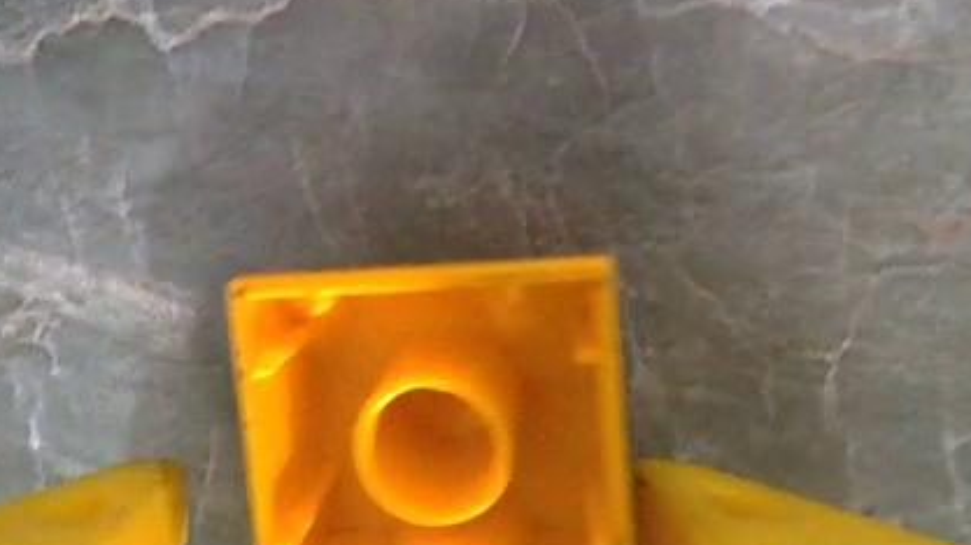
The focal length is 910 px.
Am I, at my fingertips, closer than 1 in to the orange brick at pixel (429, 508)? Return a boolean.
True

